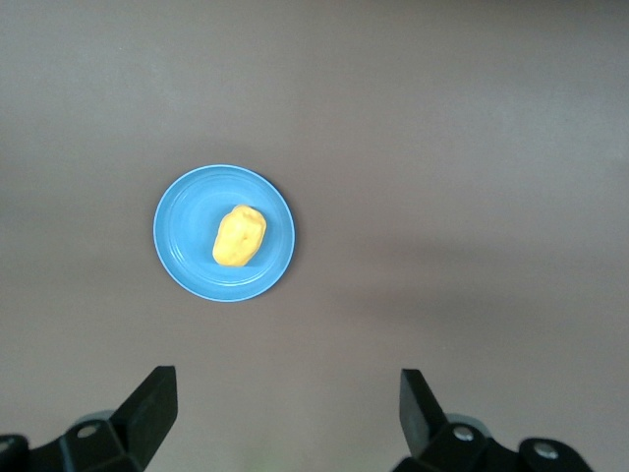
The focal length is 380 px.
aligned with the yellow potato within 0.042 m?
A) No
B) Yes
A)
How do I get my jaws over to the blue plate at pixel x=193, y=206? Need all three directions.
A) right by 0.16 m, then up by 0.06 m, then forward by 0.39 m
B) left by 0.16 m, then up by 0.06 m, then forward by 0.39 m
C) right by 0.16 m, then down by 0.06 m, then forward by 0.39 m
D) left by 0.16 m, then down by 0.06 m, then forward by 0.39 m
B)
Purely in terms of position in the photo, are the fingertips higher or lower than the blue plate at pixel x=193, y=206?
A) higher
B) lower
B)
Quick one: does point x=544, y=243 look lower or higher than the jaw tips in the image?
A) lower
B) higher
B)
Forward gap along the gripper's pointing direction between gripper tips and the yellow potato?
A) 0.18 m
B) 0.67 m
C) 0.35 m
C)
